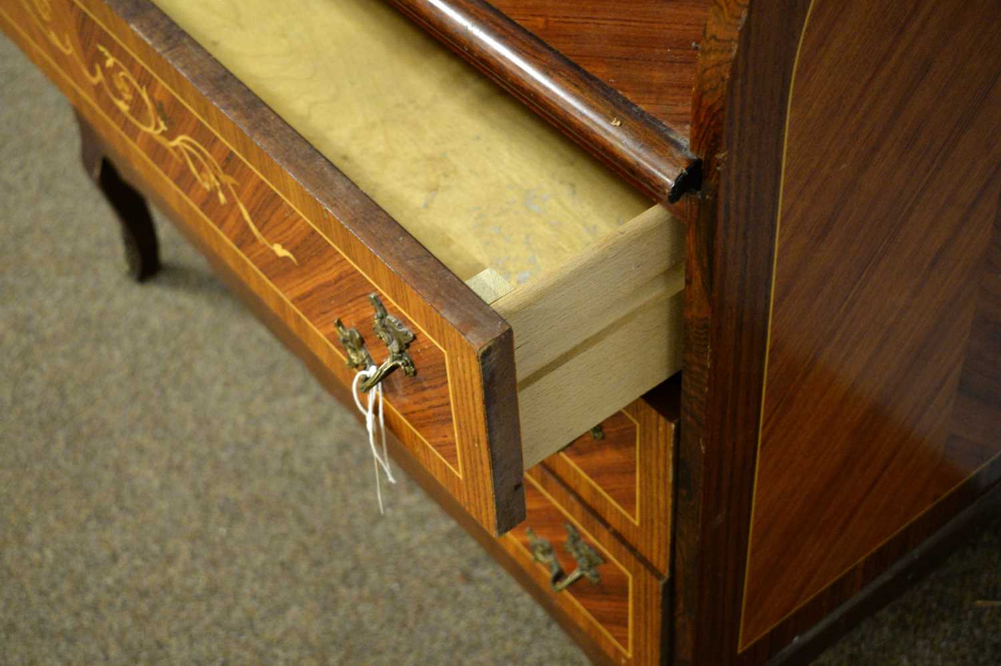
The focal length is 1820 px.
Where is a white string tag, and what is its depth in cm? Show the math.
Position in the image: (372, 427)
Edges: (366, 369), (384, 514)
Size in the image = √((384 − 366)² + (514 − 369)²) = 146 px
True size ≈ 9.8 cm
Depth = focal length × true size ÷ size in the image = 1820 × 9.8 ÷ 146 = 122.2 cm
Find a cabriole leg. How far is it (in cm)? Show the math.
Position in the image: (122, 206)
Edges: (76, 113), (154, 274)
Size in the image = √((154 − 76)² + (274 − 113)²) = 179 px
True size ≈ 19.5 cm
Depth = focal length × true size ÷ size in the image = 1820 × 19.5 ÷ 179 = 198.3 cm
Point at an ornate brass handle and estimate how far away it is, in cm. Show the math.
Position in the image: (388, 337)
Edges: (368, 294), (390, 373)
Size in the image = √((390 − 368)² + (373 − 294)²) = 82 px
True size ≈ 5.2 cm
Depth = focal length × true size ÷ size in the image = 1820 × 5.2 ÷ 82 = 115.4 cm
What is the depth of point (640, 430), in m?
1.284
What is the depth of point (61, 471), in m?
1.887
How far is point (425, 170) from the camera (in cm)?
123.0
